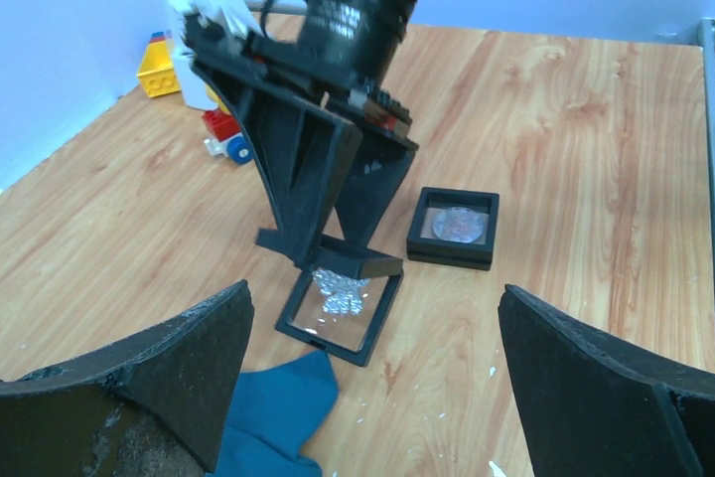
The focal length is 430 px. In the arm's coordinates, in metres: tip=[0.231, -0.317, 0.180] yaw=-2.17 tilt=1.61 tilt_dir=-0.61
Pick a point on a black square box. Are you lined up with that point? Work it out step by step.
Black square box: at (429, 248)
Spot straight below the gripper: (416, 439)
Offset right in the picture ≈ 0.019 m
Offset up in the picture ≈ 0.142 m
Picture right, in the arm's axes = (cos(yaw), sin(yaw)) = (cos(-2.17), sin(-2.17)) = (-0.564, -0.826)
Picture up, in the arm's axes = (-sin(yaw), cos(yaw)) = (0.826, -0.564)
Move = offset right × picture right + offset up × picture up = 0.019 × (-0.564, -0.826) + 0.142 × (0.826, -0.564) = (0.107, -0.096) m
New position = tip + move = (0.231, -0.317) + (0.107, -0.096) = (0.338, -0.413) m
Distance to move = √(0.107² + (-0.096)²) = 0.144 m
Lined up (within 0.02 m)? 0.144 ≥ 0.02, so no
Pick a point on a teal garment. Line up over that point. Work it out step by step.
Teal garment: at (286, 395)
Spot straight below the gripper: (416, 439)
Offset right in the picture ≈ -0.089 m
Offset up in the picture ≈ 0.030 m
Picture right, in the arm's axes = (cos(yaw), sin(yaw)) = (cos(-2.17), sin(-2.17)) = (-0.564, -0.826)
Picture up, in the arm's axes = (-sin(yaw), cos(yaw)) = (0.826, -0.564)
Move = offset right × picture right + offset up × picture up = -0.089 × (-0.564, -0.826) + 0.030 × (0.826, -0.564) = (0.075, 0.057) m
New position = tip + move = (0.231, -0.317) + (0.075, 0.057) = (0.306, -0.260) m
Distance to move = √(0.075² + 0.057²) = 0.094 m
Already lined up (within 0.02 m)? 0.094 ≥ 0.02, so no
